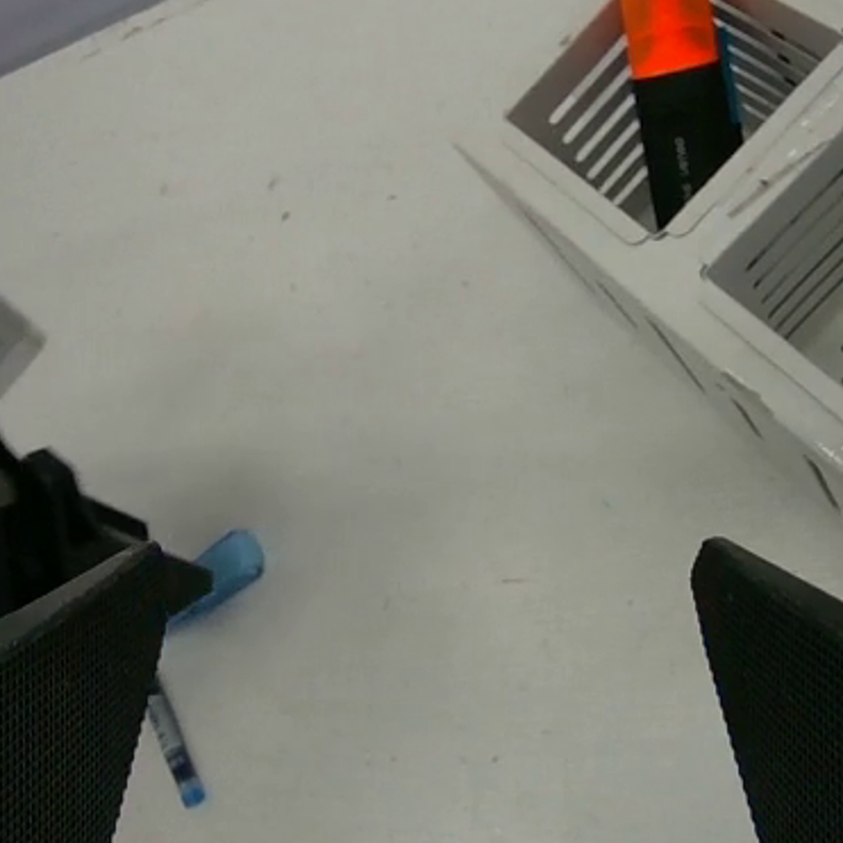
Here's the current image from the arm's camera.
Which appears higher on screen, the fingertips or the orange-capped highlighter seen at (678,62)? the orange-capped highlighter seen at (678,62)
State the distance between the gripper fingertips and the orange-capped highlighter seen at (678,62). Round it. ~19 cm
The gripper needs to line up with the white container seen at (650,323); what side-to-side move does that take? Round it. right 7 cm
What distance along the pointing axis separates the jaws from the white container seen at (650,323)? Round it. ~12 cm
